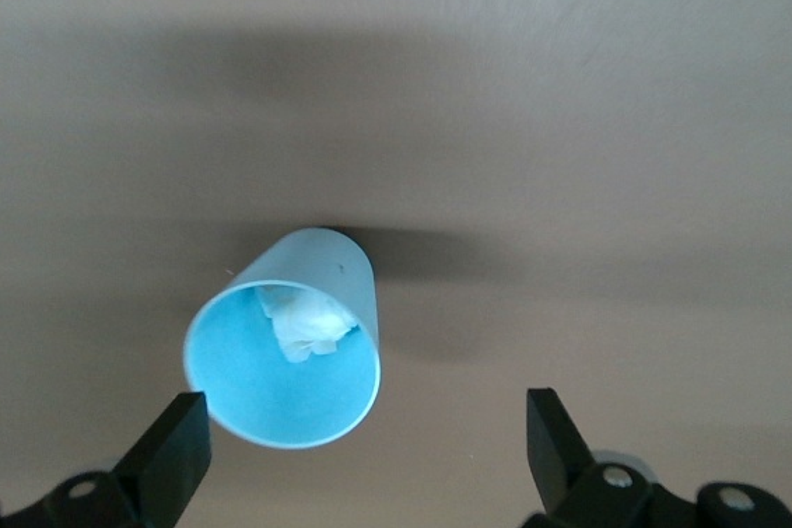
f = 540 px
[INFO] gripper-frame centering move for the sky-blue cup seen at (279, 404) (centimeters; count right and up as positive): [-4.5, -4.1]
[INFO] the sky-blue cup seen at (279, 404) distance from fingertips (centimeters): 9.7
